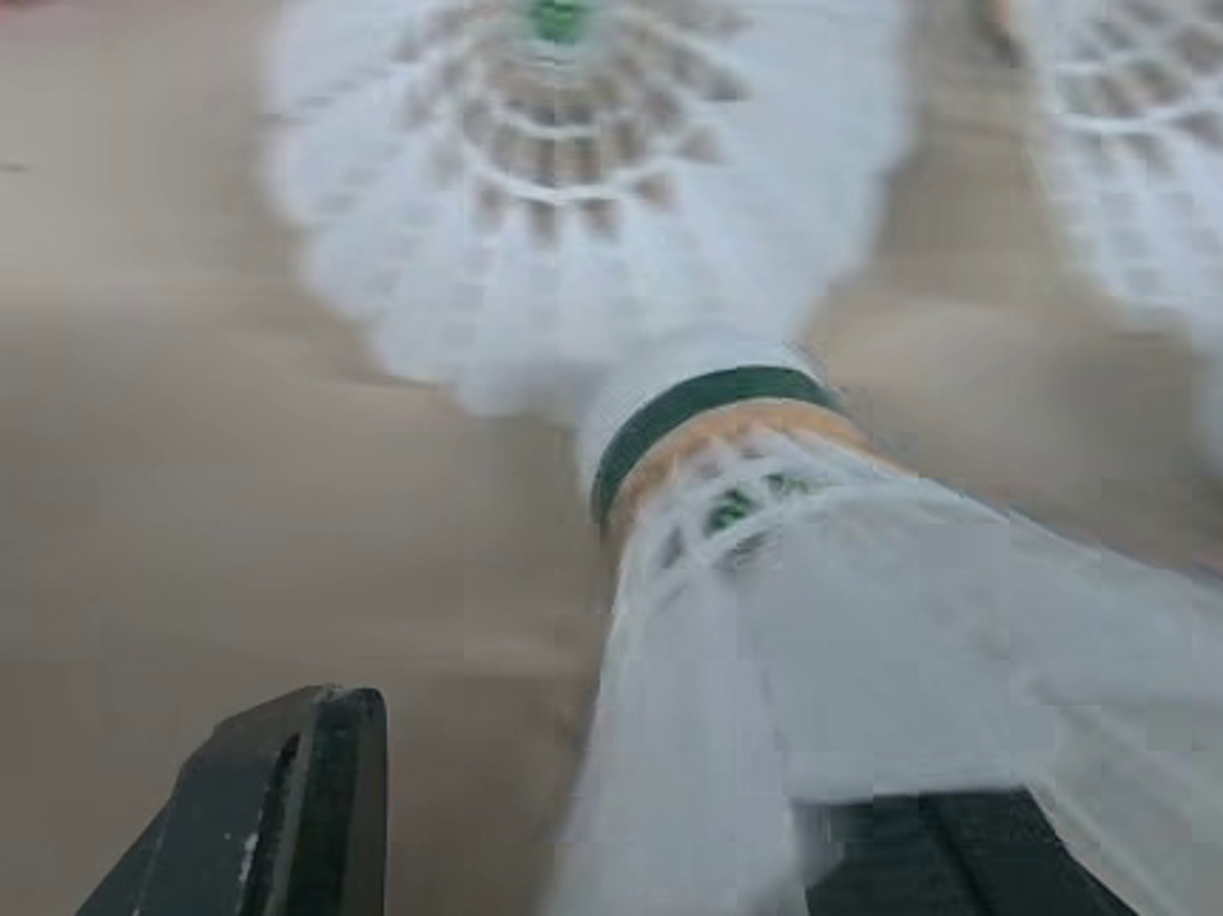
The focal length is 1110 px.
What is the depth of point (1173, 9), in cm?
13.4
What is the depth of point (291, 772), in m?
0.08
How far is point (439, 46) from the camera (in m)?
0.16
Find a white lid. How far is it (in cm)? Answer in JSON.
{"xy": [701, 351], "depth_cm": 13.5}
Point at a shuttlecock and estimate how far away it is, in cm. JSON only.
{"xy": [556, 146], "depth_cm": 15.4}
